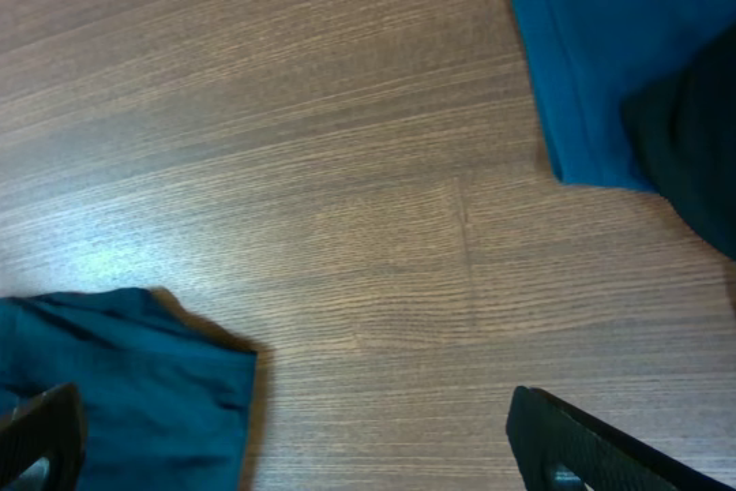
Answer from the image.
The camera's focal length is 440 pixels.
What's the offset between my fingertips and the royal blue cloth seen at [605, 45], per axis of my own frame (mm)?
Right by 174 millimeters; up by 71 millimeters; forward by 211 millimeters.
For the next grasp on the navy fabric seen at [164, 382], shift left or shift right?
Left.
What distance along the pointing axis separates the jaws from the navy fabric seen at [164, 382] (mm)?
174 millimeters.
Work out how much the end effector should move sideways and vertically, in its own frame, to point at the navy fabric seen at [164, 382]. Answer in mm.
Left by 103 millimeters; down by 150 millimeters.
